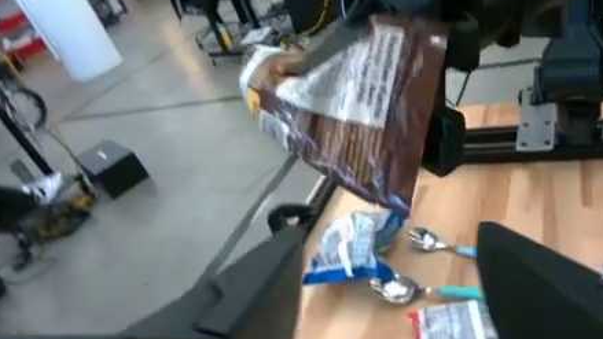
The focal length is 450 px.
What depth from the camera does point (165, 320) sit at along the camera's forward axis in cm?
6.4

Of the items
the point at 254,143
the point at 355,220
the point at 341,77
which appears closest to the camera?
the point at 341,77

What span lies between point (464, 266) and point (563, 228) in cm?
12.5

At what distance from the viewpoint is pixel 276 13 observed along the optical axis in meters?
5.189

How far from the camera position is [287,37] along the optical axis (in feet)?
15.867

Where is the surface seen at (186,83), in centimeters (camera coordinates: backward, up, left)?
(-492.9, 93.2, 122.2)

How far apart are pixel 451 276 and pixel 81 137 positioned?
4.667 metres

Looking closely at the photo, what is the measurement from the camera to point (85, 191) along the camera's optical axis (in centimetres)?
338.3

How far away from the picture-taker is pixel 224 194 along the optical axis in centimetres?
270.5

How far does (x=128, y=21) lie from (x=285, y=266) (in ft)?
23.665

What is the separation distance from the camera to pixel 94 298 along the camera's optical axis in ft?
7.638

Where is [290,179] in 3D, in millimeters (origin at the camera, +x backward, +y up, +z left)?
(-2574, -55, 54)

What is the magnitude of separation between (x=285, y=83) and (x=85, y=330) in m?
2.303

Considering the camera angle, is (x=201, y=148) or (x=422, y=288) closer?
(x=422, y=288)

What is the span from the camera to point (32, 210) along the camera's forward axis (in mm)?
3276

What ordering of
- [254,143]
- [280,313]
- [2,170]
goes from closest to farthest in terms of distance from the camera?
[280,313], [254,143], [2,170]

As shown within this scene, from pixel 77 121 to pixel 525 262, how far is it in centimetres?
550.6

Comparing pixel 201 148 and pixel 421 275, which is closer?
pixel 421 275

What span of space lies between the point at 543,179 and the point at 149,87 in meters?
5.170

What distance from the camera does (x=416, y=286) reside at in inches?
19.67

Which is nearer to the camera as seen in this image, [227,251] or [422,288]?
[422,288]

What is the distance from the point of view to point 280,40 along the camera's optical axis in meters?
4.804

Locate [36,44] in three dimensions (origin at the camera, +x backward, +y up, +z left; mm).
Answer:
(-5523, 1469, 3084)
